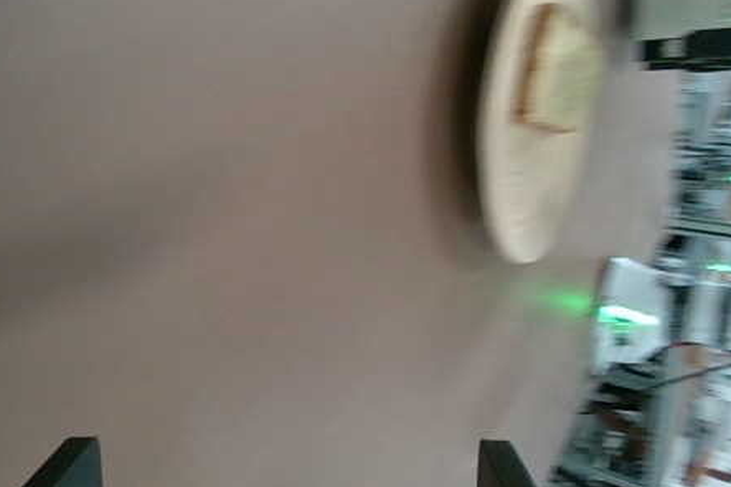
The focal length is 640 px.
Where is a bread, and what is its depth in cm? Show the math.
Pixel: (561, 81)
Opposite edges: (551, 131), (574, 20)
Span in pixels = √((574 - 551)² + (131 - 20)²) = 113 px
Actual span ≈ 11.6 cm
Distance = focal length · actual span / span in pixels = 640 · 11.6 / 113 = 65.7 cm
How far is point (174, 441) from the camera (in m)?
0.34
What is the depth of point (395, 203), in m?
0.50
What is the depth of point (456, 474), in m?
0.70
